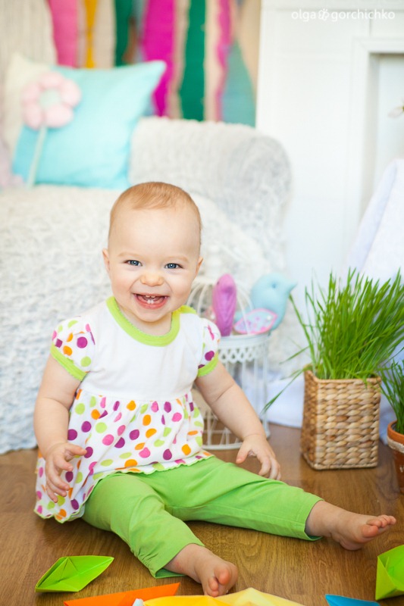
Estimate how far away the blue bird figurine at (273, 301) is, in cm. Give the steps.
Edge pixels: (289, 280), (271, 330)
Real size ≈ 12.1 cm
Size in pixels = √((289 - 271)² + (330 - 280)²) = 53 px
Focal length ≈ 700 px
Depth = focal length · real size / size in pixels = 700 · 12.1 / 53 = 159.8 cm
